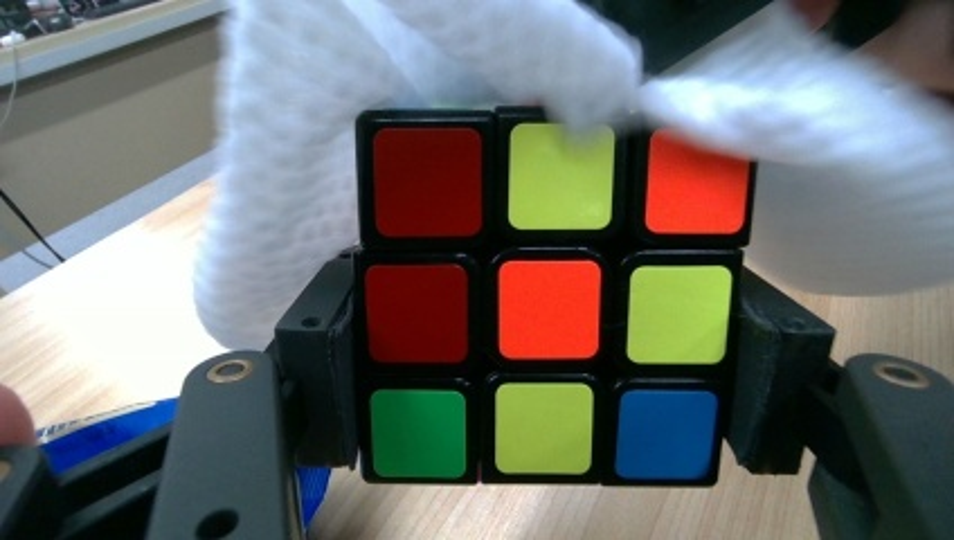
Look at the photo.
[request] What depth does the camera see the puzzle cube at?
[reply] About 3.0 inches
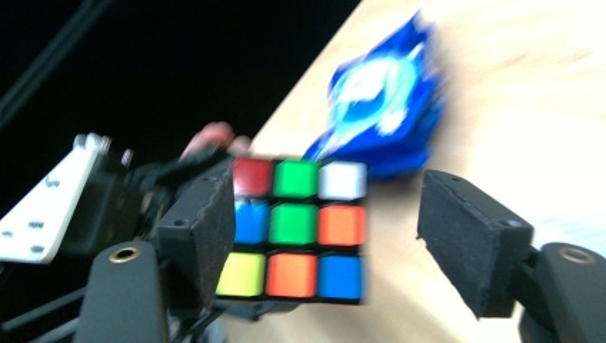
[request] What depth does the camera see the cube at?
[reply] About 6.1 inches
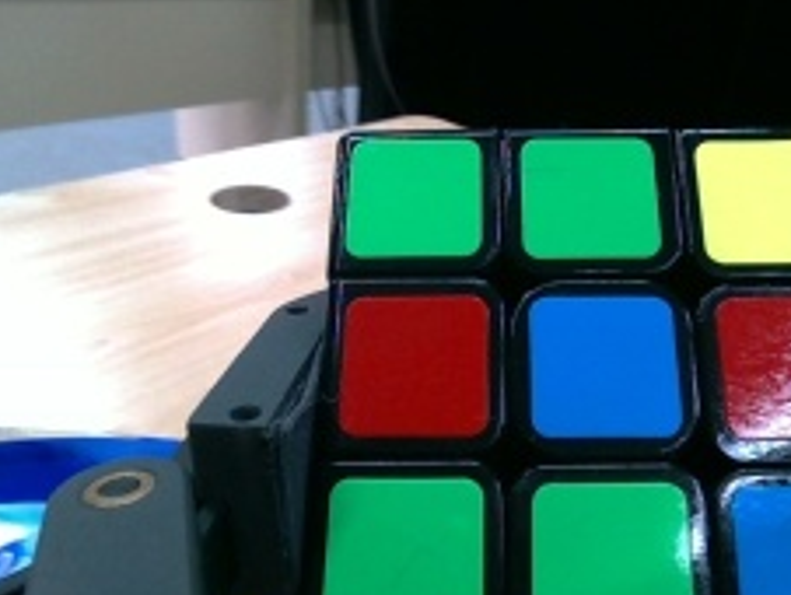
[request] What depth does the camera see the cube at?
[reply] About 3.2 inches
